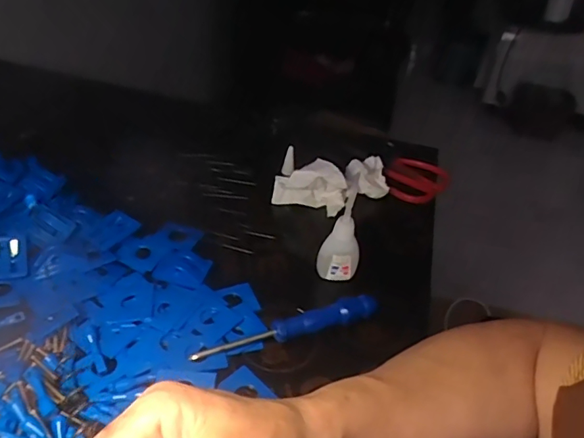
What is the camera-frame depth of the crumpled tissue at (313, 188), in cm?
50.1
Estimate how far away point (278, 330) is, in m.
0.376
